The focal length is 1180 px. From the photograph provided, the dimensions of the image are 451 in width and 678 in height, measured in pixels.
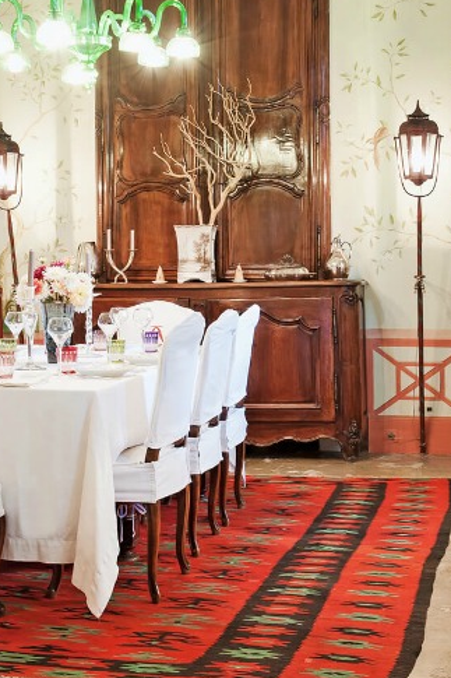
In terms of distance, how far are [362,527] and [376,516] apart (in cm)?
24

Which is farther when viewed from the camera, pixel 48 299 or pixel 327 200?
pixel 327 200

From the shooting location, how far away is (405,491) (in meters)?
5.89

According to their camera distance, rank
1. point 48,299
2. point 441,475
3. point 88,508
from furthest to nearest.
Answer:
point 441,475 > point 48,299 > point 88,508

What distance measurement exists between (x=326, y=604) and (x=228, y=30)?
408 cm

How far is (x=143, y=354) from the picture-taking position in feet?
16.2

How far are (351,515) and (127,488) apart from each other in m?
1.67

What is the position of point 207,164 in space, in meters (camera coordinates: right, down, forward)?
(-0.11, -1.05, 7.07)

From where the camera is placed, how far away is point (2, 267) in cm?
749

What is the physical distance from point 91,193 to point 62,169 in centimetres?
24

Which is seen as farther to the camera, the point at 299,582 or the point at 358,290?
the point at 358,290

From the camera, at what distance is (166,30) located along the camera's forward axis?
7.16m

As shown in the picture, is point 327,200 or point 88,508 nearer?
point 88,508

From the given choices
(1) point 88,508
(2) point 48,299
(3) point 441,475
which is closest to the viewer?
(1) point 88,508

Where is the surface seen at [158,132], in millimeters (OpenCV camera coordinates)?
(-410, -1269, 7185)

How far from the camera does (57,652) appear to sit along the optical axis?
11.5ft

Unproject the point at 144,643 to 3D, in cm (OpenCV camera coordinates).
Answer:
(-24, 90, 358)

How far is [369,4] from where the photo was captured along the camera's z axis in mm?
6882

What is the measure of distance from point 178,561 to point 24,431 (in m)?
0.94

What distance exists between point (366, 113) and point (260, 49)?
0.75m

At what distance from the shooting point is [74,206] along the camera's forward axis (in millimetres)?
7360

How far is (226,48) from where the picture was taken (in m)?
7.04

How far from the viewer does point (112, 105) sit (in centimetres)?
726
